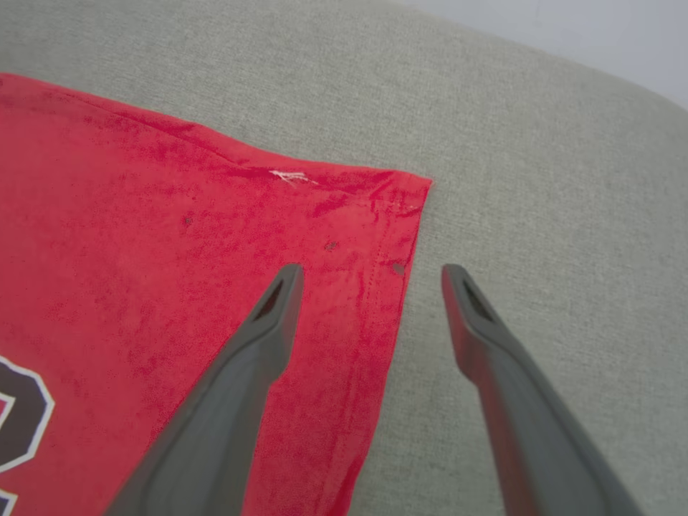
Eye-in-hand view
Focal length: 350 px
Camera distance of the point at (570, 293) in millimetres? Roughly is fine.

200 millimeters

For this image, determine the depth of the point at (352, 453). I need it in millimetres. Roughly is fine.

159 millimeters

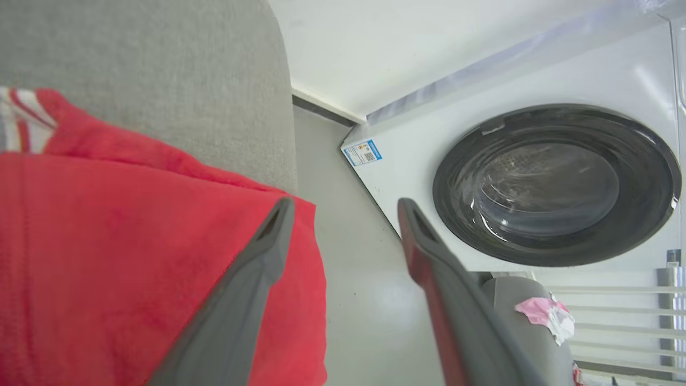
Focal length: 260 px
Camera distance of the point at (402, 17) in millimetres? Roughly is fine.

463 millimeters

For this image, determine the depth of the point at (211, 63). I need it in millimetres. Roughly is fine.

204 millimeters

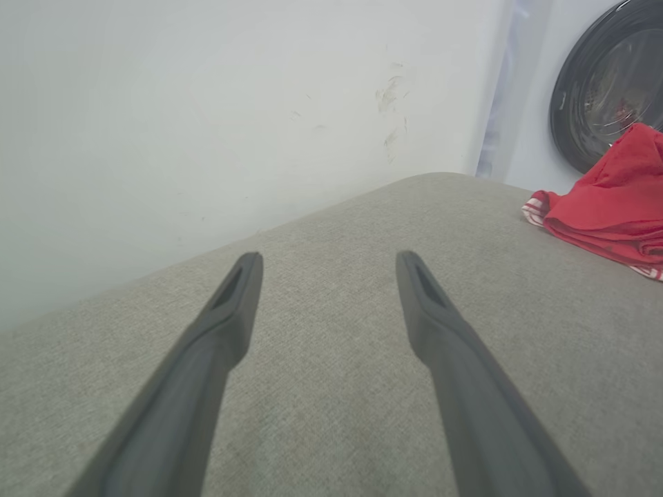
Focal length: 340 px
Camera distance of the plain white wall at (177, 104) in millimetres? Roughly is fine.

416 millimeters

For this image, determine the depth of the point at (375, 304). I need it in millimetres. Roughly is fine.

262 millimeters

